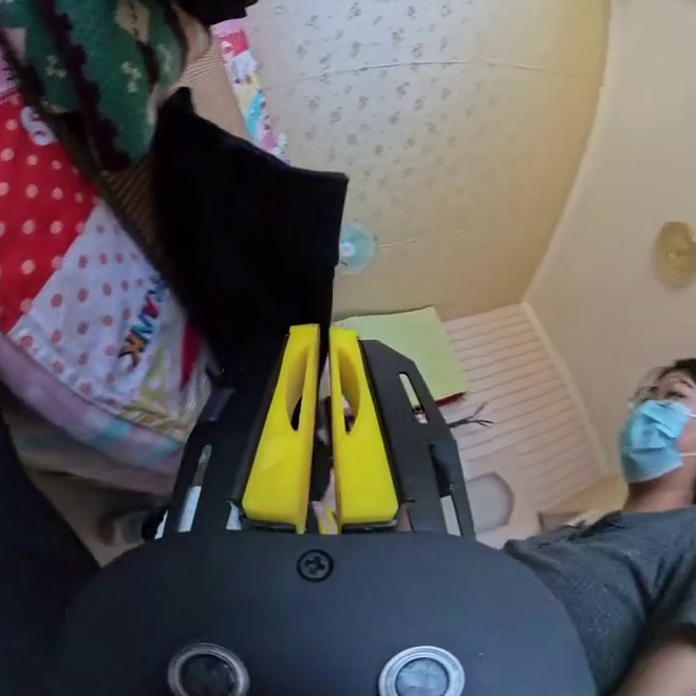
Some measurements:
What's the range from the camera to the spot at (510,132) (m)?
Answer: 1.637 m.
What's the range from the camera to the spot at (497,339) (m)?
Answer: 3.157 m.
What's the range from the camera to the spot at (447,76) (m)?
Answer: 1.330 m.
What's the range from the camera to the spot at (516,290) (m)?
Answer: 3.119 m.
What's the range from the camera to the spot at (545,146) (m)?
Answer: 1.709 m.
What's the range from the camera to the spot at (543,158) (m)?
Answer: 1.802 m.
